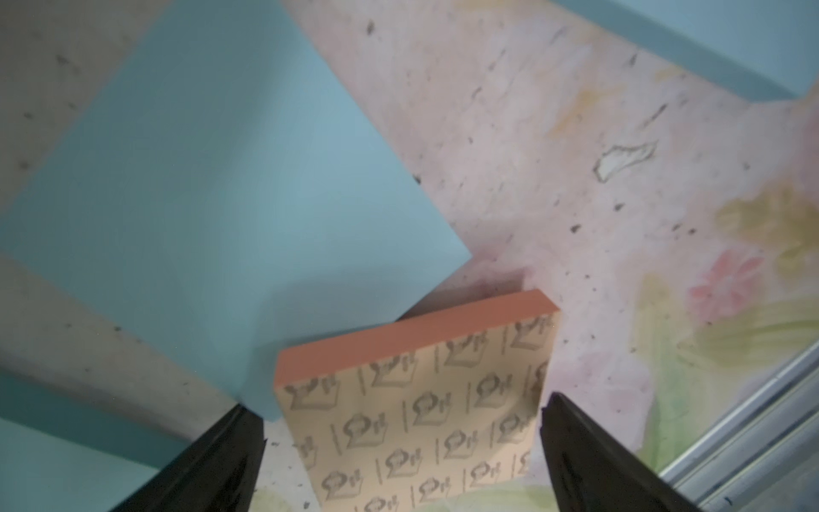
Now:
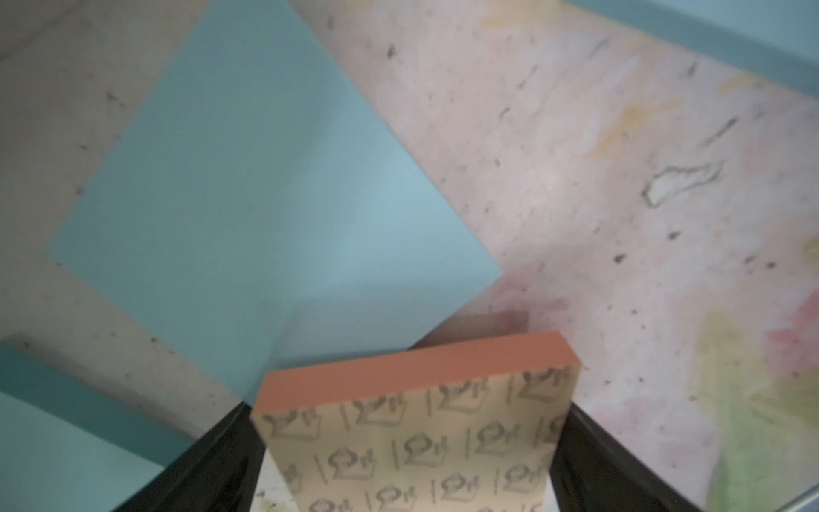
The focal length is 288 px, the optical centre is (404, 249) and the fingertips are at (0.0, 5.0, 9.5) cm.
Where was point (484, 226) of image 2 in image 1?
[459, 200]
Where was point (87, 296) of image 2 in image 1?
[36, 285]
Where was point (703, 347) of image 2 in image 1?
[641, 304]
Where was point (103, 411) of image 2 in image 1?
[61, 410]
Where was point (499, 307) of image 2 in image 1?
[472, 277]
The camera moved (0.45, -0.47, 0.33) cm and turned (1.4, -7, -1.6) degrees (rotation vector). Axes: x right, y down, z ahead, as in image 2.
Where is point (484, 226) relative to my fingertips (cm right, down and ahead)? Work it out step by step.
Match in image 1: (459, 200)
Lens distortion: small, but non-square pixels can throw off triangulation
Estimated depth ~ 7.6 cm
Right of the camera = (x - centre x) * depth / focal length = (484 - 404) * 7.6 / 288 = 2.1 cm
Down from the camera = (y - centre y) * depth / focal length = (226 - 249) * 7.6 / 288 = -0.6 cm
From the fingertips = (right, down, depth) - fingertips = (2.1, -0.6, 7.6) - (0.0, 5.0, 9.5) = (2.1, -5.6, -1.9) cm
Would closing now pinch that exact spot? no
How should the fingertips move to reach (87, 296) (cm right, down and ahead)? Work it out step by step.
Match in image 1: (36, 285)
Lens distortion: small
Without the rotation = (36, 285) rotated by (-1.4, 7, 1.6) degrees = (115, 278)
Shift in x = 115 - 87 = 28 px
Pixels from centre = 115 - 404 = -289 px
Depth = (focal length * move right - pixels from centre * move ahead) / shift = (288 * 0.45 - (-289) * 0.33) / 28 = (129.6 - (-95.37)) / 28 = 224.97 / 28 = 8.0 cm
Right of the camera = (x - centre x) * depth / focal length = (87 - 404) * 8.0 / 288 = -8.8 cm
Down from the camera = (y - centre y) * depth / focal length = (296 - 249) * 8.0 / 288 = 1.3 cm
From the fingertips = (right, down, depth) - fingertips = (-8.8, 1.3, 8.0) - (0.0, 5.0, 9.5) = (-8.8, -3.7, -1.5) cm
Would closing now pinch that exact spot? no
